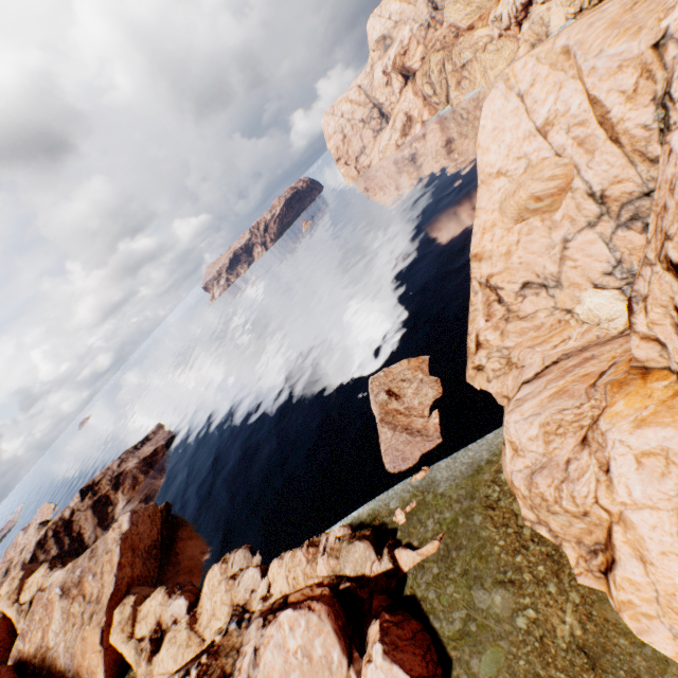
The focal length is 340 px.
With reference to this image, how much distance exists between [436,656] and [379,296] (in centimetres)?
4845

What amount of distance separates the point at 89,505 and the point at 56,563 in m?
13.4

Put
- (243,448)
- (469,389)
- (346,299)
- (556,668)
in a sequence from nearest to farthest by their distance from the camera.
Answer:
(556,668)
(469,389)
(243,448)
(346,299)

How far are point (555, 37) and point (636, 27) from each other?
6.21m

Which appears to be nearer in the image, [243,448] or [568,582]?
[568,582]

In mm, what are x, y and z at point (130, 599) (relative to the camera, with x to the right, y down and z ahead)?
(-25944, 32414, 42250)

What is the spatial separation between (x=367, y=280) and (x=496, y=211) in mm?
40422

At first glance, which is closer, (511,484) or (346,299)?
(511,484)

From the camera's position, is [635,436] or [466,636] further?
[466,636]

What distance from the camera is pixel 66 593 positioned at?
163 feet

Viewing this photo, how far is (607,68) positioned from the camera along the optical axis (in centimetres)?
1662

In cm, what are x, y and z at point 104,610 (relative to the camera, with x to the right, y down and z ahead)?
(-2903, 3362, 4194)

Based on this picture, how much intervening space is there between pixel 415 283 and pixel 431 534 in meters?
37.9

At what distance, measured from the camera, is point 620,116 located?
1714 cm

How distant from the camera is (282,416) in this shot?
5572 cm

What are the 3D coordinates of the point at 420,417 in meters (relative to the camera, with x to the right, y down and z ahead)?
(8.34, 8.12, 34.88)

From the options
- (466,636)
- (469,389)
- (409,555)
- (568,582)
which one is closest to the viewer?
(568,582)

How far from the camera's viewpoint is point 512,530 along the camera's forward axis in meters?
20.7

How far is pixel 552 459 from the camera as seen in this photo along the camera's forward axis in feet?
60.7

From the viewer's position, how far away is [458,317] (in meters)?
41.6

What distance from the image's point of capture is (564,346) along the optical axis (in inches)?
939

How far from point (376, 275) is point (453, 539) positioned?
5087cm

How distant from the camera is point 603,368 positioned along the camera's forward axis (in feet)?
61.7
